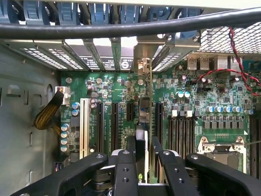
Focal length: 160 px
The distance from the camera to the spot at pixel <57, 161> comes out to 0.214 m.
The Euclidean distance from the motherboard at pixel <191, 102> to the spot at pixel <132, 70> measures 0.097 m.
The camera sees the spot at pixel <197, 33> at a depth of 0.120 m.
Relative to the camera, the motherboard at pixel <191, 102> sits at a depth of 0.232 m.
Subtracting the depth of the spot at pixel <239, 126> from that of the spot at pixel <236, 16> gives -0.148 m.
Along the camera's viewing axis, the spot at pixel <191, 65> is 0.216 m out.
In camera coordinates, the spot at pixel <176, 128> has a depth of 0.227 m.
